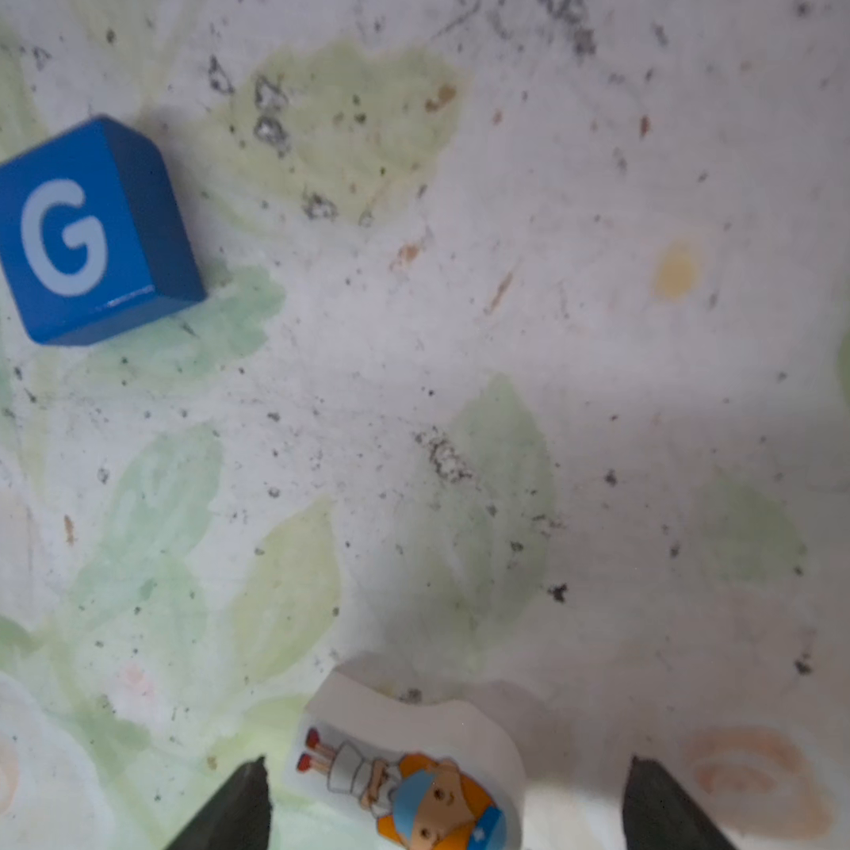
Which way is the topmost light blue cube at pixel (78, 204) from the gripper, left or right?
left

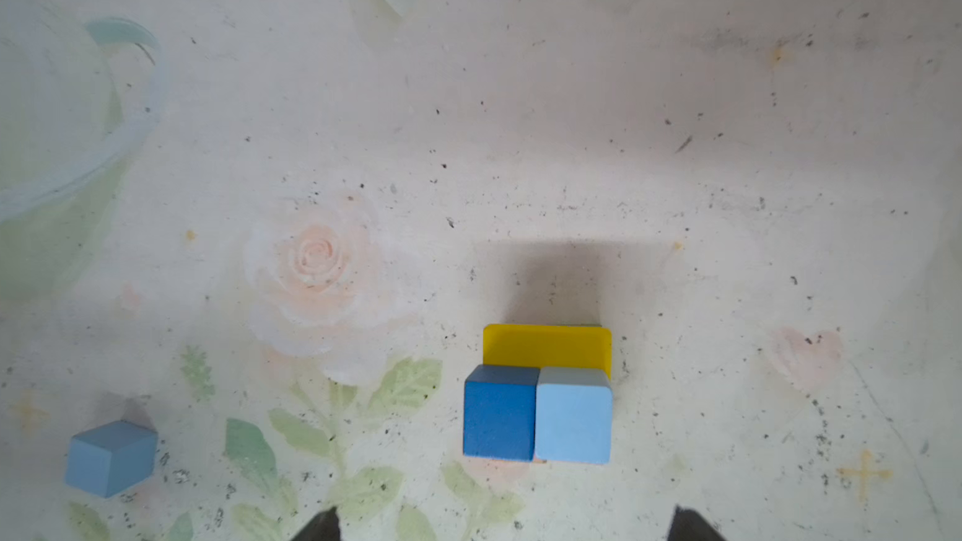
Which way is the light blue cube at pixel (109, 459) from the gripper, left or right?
left

